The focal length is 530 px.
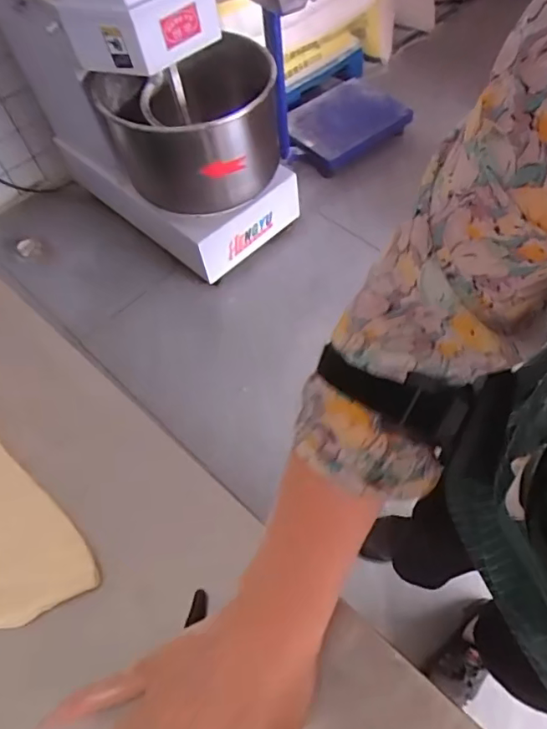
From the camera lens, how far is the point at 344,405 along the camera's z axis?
0.275m

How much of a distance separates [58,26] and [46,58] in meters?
0.196

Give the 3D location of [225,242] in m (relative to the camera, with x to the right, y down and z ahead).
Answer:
(-0.135, -0.354, 1.520)

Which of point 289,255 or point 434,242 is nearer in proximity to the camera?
point 434,242

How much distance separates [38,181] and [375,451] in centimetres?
193.8

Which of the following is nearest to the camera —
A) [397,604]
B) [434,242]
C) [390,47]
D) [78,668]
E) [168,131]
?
[434,242]

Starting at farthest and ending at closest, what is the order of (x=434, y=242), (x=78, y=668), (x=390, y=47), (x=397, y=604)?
(x=390, y=47) > (x=397, y=604) > (x=78, y=668) > (x=434, y=242)

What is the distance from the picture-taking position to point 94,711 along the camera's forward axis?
0.329 m

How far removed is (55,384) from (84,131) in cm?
123.2

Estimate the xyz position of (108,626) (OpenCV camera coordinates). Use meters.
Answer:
(-0.109, 0.175, 0.375)

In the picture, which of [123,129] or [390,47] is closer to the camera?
[123,129]

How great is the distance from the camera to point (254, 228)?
155.7 cm

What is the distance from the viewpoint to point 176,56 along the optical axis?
4.032 feet

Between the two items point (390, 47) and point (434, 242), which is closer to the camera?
point (434, 242)

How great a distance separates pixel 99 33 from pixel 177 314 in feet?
2.273

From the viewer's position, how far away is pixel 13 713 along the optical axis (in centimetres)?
35.6

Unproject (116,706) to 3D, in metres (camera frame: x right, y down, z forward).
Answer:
(-0.089, 0.197, 0.326)

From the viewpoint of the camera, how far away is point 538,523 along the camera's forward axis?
1.215ft

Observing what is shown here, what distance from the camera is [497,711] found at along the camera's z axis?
97.7 cm

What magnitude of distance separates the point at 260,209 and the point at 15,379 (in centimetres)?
114.2

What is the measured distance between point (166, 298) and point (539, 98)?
139.7 centimetres

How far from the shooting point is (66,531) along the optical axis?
1.308ft

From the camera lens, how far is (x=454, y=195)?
21.7cm
